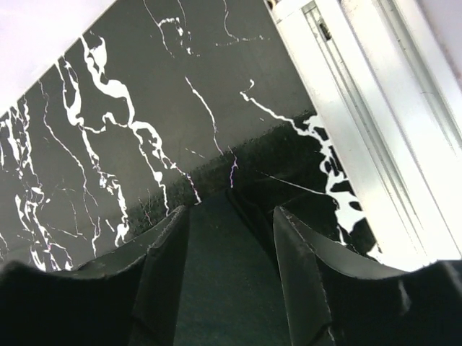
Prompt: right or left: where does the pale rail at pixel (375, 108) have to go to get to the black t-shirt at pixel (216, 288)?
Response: Left.

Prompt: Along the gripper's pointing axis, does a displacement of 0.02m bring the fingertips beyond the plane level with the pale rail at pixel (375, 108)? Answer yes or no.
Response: No.

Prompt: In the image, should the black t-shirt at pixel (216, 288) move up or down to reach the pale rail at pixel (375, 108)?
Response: Up.

